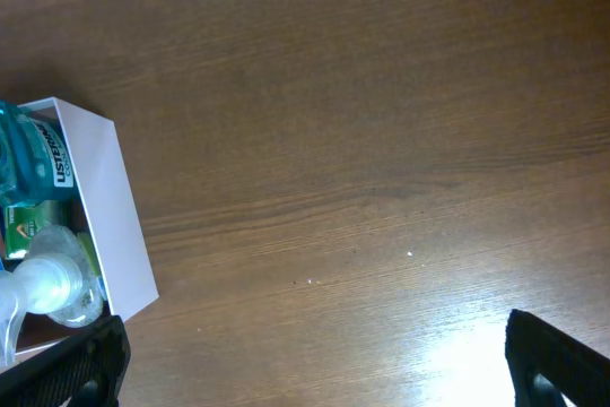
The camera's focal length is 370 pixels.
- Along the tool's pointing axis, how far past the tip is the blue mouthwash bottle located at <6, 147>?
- The blue mouthwash bottle located at <6, 147>: 6.5 inches.
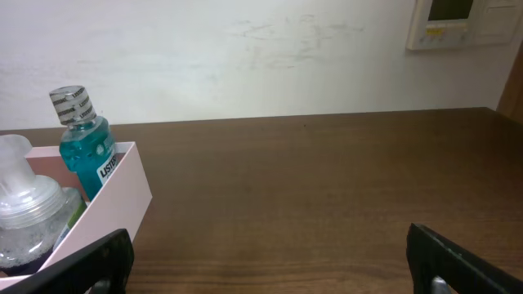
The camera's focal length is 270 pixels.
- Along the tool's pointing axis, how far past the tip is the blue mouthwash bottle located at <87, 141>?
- The blue mouthwash bottle located at <87, 141>: 6.8 inches.
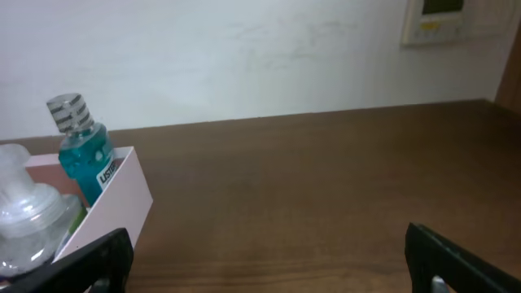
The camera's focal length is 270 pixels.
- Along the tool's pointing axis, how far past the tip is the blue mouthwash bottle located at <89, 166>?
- The blue mouthwash bottle located at <89, 166>: 6.5 inches.
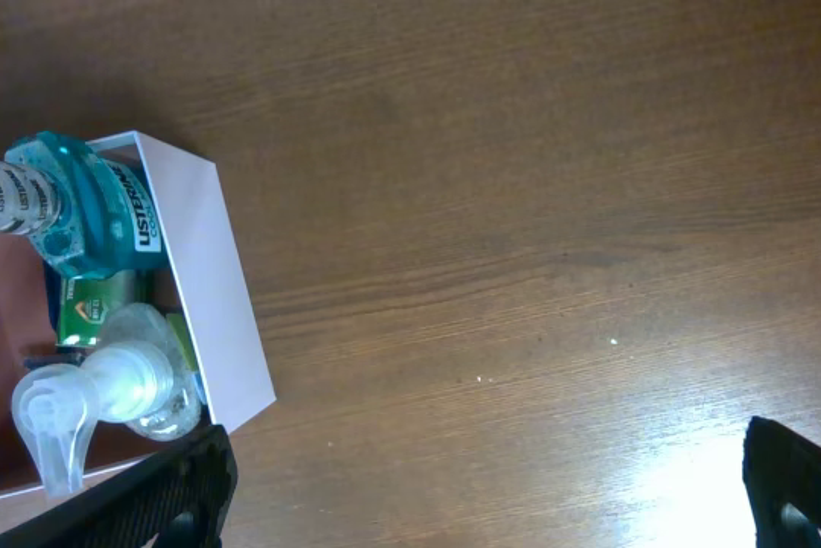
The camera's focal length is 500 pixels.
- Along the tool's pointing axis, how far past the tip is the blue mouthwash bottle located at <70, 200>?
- The blue mouthwash bottle located at <70, 200>: 6.5 inches.
